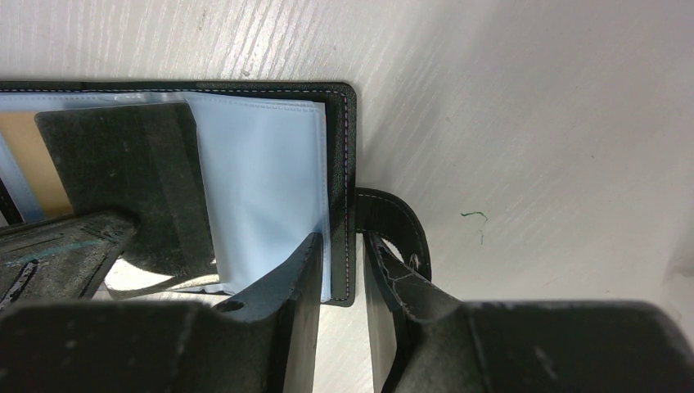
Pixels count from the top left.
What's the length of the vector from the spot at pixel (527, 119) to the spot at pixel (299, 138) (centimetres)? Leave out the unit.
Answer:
8.2
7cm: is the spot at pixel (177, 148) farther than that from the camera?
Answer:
Yes
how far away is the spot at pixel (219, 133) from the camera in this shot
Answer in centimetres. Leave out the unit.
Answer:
13.4
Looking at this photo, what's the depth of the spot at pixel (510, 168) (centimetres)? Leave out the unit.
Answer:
13.3
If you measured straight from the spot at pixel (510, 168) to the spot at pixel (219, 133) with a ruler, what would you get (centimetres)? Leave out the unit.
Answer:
11.0
